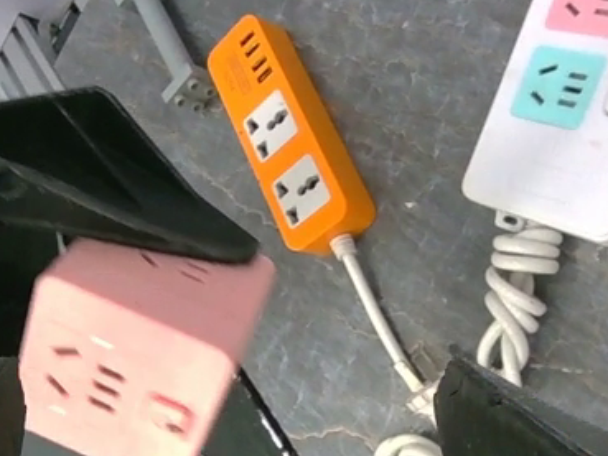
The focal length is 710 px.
Question: Which of the point at x=193, y=257 and the point at x=536, y=257 is the camera farther from?
Answer: point at x=536, y=257

Question: Which is nearer to the camera, would you say: the point at x=135, y=127 or the point at x=256, y=214?
Answer: point at x=135, y=127

Question: Judging from the image, how far is the point at x=536, y=257 from the point at x=437, y=38? (in centimeters)
Answer: 14.6

Question: the point at x=211, y=252 vs the point at x=437, y=38, which is further away
Answer: point at x=437, y=38

